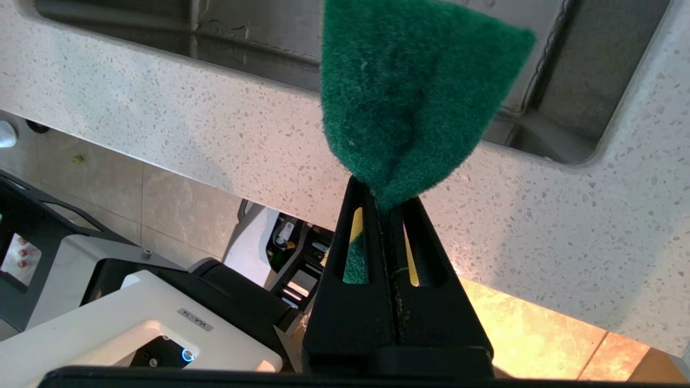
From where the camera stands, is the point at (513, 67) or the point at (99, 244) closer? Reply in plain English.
The point at (513, 67) is in front.
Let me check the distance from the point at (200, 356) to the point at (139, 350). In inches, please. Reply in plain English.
Just about 5.5 in.
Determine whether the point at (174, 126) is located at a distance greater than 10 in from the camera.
Yep.
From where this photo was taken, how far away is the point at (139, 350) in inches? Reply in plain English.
About 16.3 in.
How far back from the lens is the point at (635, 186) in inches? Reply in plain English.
Depth: 8.6 in.
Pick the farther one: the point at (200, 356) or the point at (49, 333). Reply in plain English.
The point at (200, 356) lies farther out.
